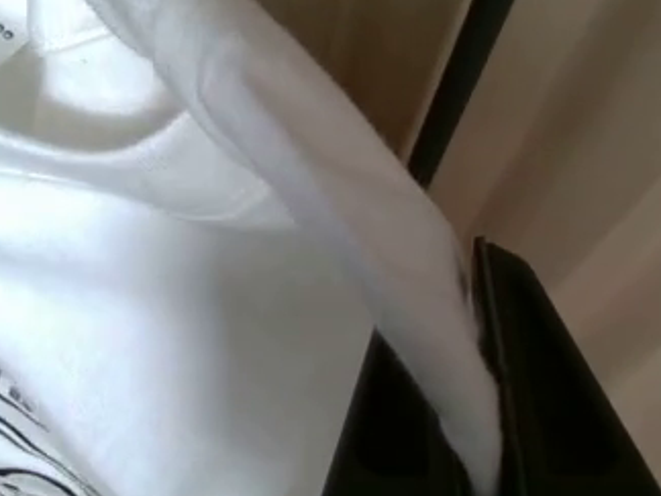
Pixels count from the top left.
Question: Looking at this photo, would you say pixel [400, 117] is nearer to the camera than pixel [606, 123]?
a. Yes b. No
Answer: b

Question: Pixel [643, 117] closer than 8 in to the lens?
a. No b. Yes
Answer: a

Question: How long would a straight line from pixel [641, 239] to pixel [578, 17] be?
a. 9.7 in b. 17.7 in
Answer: a

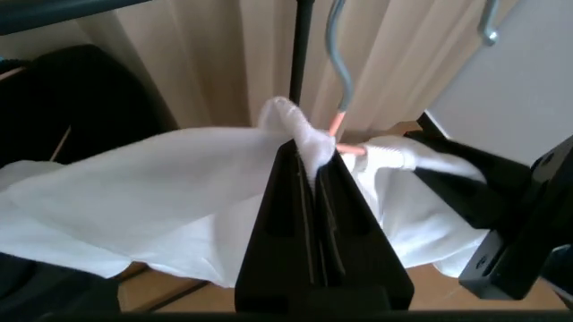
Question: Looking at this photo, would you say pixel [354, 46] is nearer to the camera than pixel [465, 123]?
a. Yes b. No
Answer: a

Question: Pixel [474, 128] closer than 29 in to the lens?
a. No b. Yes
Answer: a

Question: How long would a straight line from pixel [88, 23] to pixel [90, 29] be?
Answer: 0.3 in

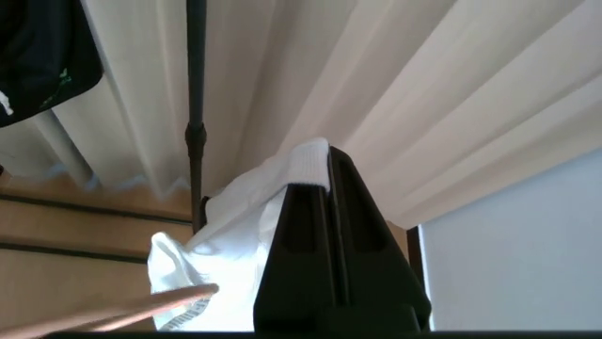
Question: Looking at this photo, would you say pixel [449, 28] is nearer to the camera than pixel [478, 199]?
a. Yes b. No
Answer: a

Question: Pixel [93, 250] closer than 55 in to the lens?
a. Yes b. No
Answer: a

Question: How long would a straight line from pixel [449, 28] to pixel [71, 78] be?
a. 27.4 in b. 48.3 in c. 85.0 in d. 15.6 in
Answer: a

